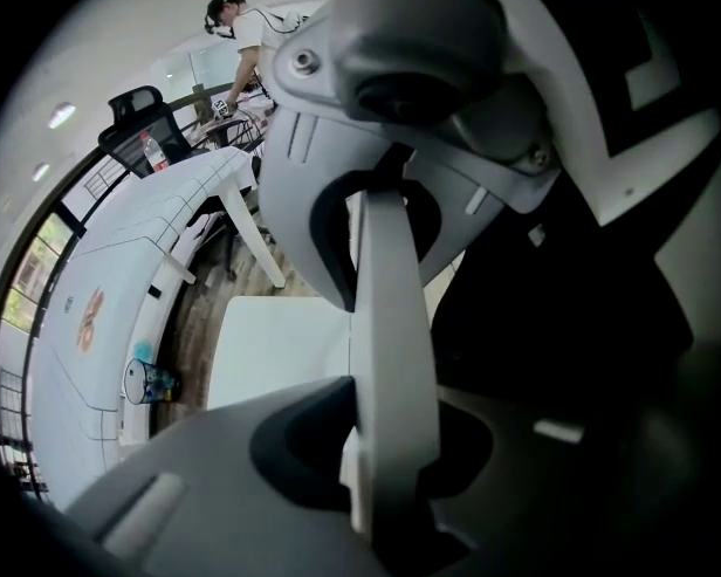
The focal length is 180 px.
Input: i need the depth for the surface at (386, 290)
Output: 6.1 cm.
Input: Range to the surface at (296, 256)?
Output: 9.7 cm.
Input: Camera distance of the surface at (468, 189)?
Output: 6.7 cm.
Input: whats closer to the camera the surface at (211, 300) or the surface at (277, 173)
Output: The surface at (277, 173).
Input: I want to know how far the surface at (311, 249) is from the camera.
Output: 9.3 cm.
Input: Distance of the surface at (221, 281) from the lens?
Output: 97.1 cm.
